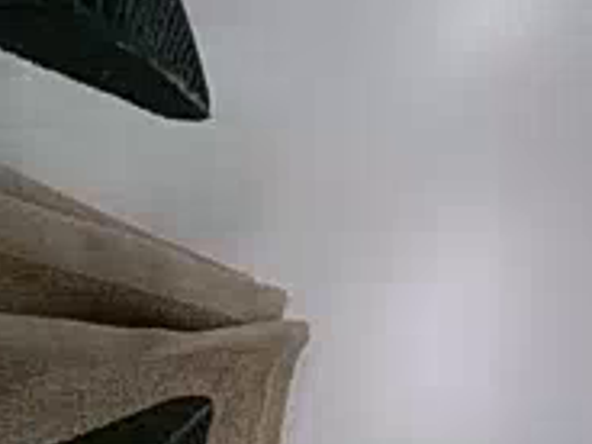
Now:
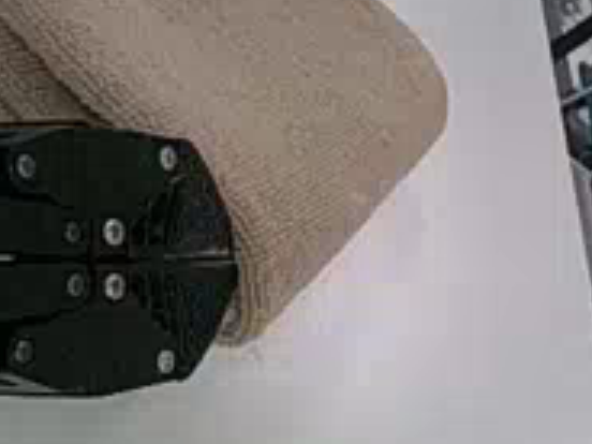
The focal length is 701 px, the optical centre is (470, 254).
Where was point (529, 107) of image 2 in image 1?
out of view
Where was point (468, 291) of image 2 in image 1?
out of view
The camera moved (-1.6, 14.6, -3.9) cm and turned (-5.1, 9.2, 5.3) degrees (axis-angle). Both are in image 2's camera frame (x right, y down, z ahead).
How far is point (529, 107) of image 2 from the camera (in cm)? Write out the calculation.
Same point in image 1: out of view, so can't triangulate
Depth by eye ≈ 52.1 cm
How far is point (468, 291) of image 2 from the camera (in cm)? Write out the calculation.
Same point in image 1: out of view, so can't triangulate
Depth by eye ≈ 37.1 cm
